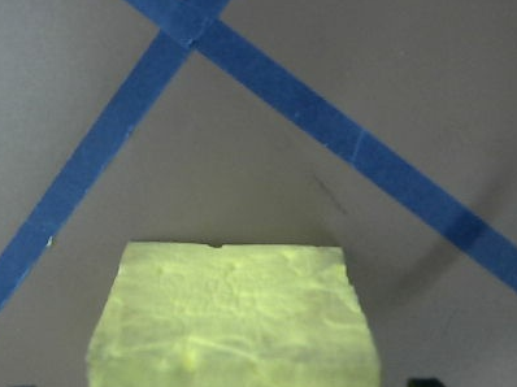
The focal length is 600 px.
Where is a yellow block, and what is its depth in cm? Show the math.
Pixel: (229, 360)
Opposite edges: (87, 363), (378, 363)
Apparent span = 378 - 87 = 291 px
Real span: about 5.8 cm
Distance = focal length * real span / apparent span = 600 * 5.8 / 291 = 12.0 cm
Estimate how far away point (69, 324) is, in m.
0.19
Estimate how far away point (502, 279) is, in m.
0.17
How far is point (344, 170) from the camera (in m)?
0.16
